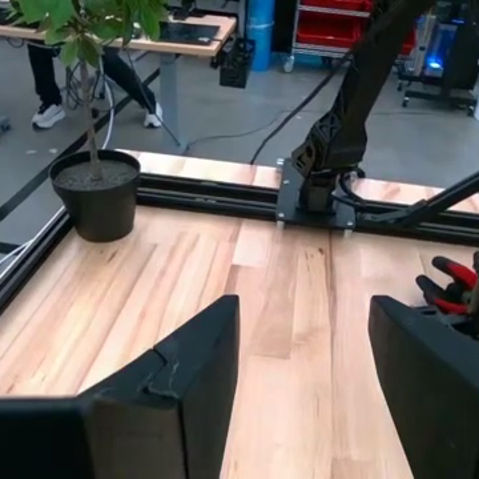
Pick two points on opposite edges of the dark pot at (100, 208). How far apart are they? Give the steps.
Real size ≈ 9.9 cm
Edges: (59, 196), (136, 196)
Size in pixels = 136 - 59 = 77 px
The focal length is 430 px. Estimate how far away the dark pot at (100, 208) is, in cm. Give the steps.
Depth = focal length × real size / size in pixels = 430 × 9.9 / 77 = 55.3 cm
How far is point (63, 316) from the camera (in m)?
0.51
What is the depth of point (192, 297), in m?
0.55
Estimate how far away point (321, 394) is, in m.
0.45
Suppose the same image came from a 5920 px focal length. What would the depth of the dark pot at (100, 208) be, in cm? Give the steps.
Depth = focal length × real size / size in pixels = 5920 × 9.9 / 77 = 761.1 cm
